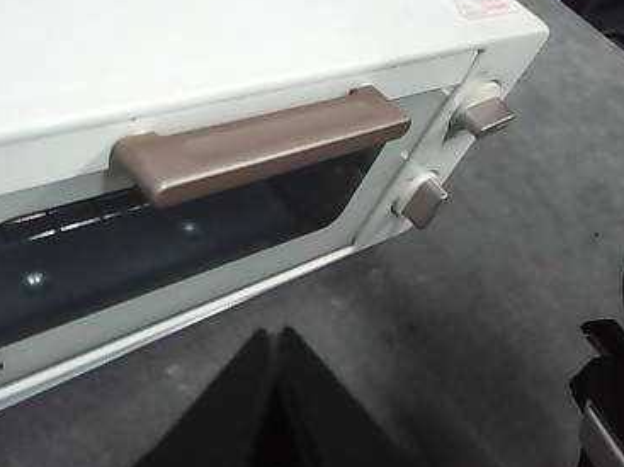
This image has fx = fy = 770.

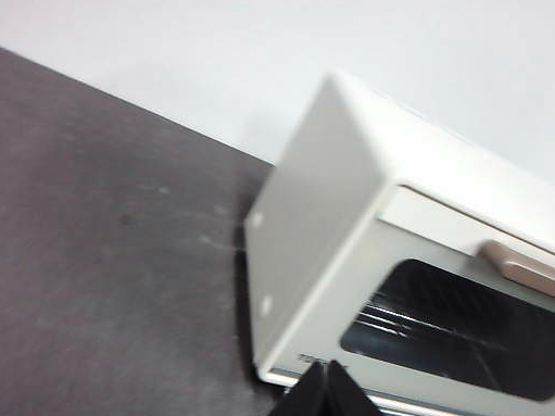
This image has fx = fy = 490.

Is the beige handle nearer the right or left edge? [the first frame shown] left
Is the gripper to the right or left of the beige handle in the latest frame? left
